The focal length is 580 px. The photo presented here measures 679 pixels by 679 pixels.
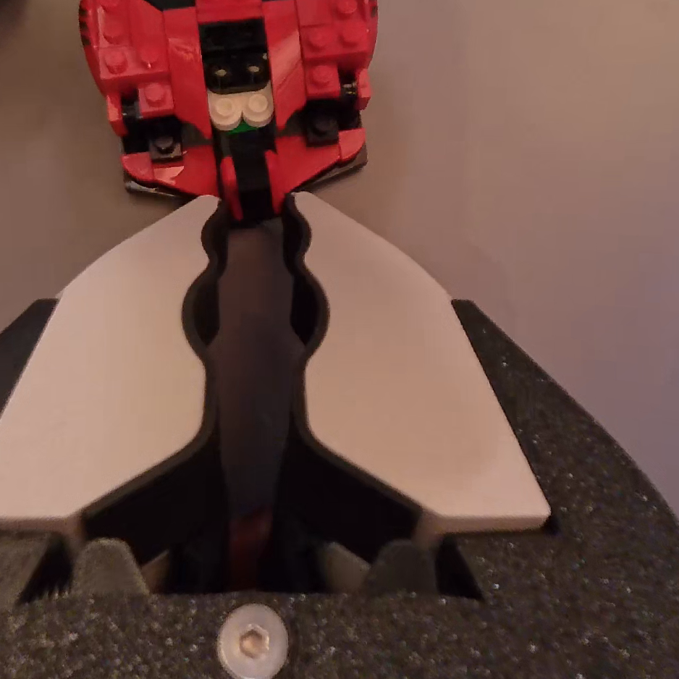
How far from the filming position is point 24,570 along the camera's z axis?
2.36 inches

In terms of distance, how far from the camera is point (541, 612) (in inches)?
2.54

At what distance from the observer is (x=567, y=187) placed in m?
0.162

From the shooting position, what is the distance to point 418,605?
59 mm

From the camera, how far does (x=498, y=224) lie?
159 millimetres

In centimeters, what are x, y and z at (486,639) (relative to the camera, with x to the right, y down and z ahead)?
(1.2, 2.5, 5.8)

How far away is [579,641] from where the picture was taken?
0.063 m

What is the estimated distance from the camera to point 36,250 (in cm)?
13.9

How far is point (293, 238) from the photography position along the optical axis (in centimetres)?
11.8

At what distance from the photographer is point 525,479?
0.247ft
